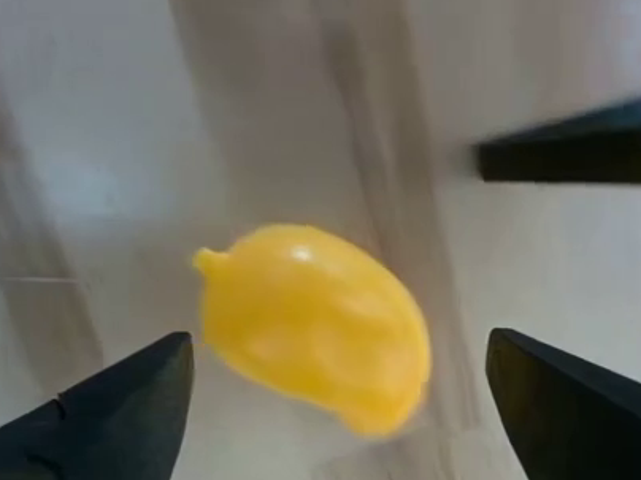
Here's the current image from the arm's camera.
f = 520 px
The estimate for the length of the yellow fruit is 6.5 cm.
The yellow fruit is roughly 3.9 cm across.
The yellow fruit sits 11.8 cm from the camera.
